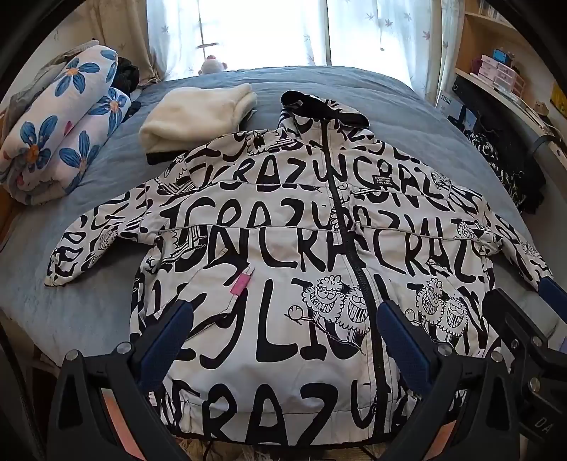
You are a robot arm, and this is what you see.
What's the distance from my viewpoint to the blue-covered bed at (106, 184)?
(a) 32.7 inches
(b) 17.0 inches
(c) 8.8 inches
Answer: b
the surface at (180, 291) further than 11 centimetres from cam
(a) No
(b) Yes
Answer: b
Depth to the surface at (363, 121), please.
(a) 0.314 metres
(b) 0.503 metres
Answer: b
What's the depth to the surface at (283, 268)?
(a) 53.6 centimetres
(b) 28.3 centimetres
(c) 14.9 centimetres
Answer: b
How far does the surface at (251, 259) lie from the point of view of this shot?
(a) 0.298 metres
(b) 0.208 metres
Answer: a
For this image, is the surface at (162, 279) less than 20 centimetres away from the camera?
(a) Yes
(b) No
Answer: b
